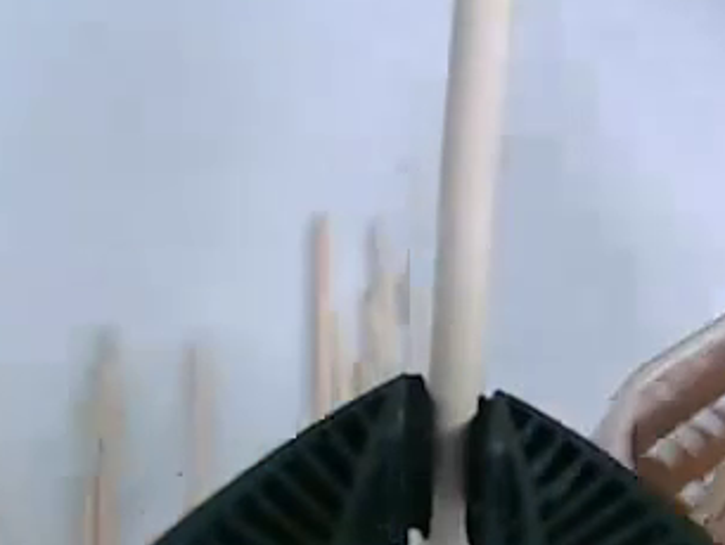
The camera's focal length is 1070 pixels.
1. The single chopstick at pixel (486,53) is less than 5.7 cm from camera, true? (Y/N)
N.
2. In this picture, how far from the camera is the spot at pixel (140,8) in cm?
36.8 cm.
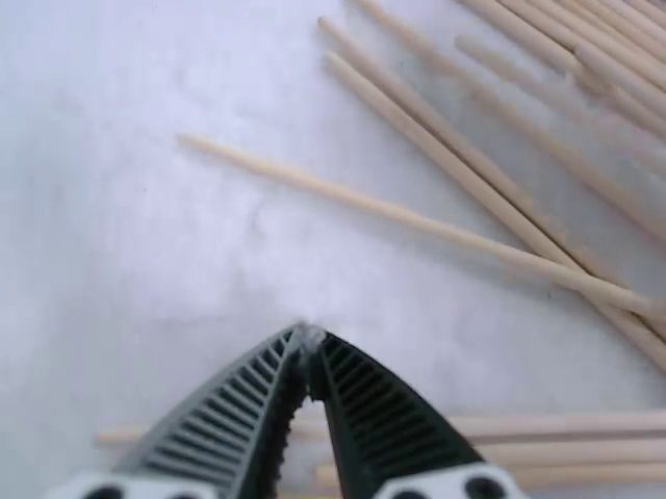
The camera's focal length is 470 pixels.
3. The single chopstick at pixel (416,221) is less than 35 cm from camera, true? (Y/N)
Y.
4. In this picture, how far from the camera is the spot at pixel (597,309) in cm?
14.1 cm.
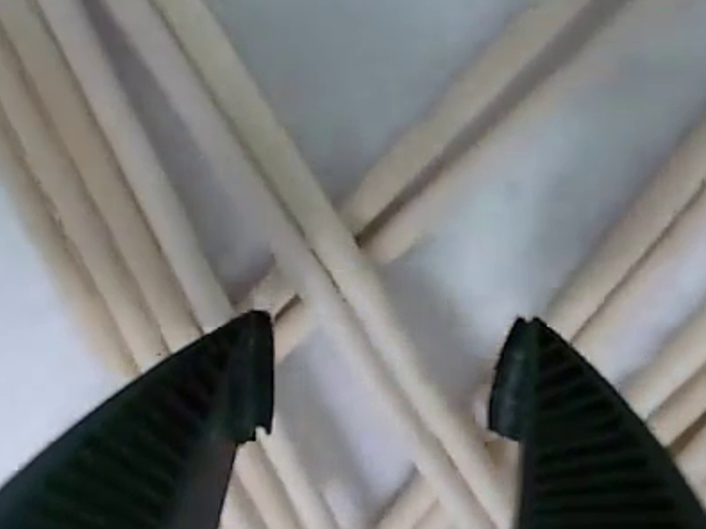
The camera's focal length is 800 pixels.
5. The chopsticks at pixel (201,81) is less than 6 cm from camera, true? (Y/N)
N.
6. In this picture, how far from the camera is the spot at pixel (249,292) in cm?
12.9 cm.
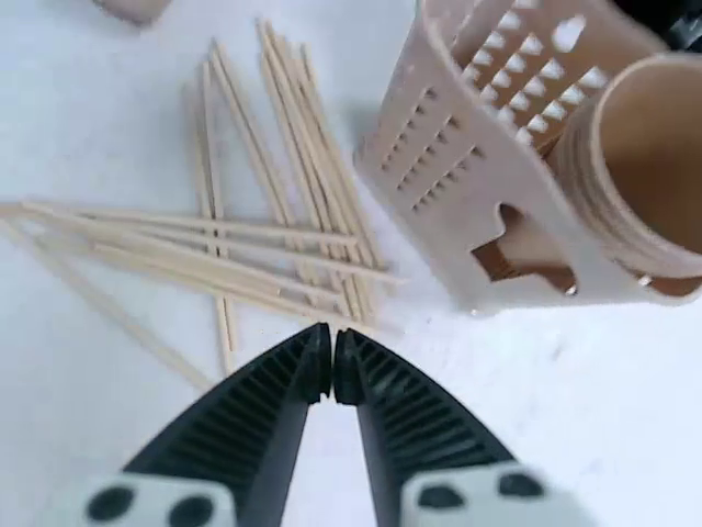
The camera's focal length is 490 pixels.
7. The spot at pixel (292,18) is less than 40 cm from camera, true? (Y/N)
Y.
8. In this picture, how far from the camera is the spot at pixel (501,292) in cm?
26.6 cm.
